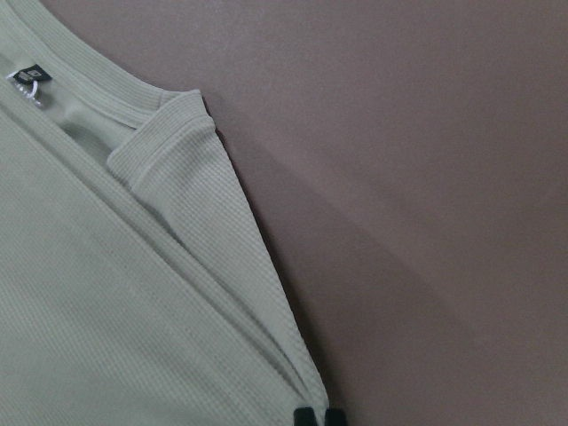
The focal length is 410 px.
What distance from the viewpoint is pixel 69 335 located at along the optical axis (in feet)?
0.682

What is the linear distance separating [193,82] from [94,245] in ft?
0.328

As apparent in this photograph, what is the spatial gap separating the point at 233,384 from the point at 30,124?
180mm

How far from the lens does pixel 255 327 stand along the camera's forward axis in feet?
0.615

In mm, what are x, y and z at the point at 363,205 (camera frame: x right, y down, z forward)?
(37, -3, 195)

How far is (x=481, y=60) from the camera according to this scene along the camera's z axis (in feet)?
0.637

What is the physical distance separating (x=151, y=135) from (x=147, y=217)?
4.4 centimetres

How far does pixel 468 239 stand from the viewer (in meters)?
0.187

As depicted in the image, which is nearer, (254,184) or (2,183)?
(254,184)

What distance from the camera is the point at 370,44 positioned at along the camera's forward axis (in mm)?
204

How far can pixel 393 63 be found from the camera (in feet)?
0.658

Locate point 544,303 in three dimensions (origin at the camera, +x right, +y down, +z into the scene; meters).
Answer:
(0.113, 0.040, 0.179)

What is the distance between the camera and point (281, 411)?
171mm

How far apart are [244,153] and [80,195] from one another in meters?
0.092

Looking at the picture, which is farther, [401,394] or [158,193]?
[158,193]

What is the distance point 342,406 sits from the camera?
0.188m

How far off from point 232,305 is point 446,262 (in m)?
0.101

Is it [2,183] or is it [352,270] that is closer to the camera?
[352,270]

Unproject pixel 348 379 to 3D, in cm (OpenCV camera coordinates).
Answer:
(2.9, 7.7, 18.9)

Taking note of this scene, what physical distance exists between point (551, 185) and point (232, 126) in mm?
152

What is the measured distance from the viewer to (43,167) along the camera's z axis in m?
0.225
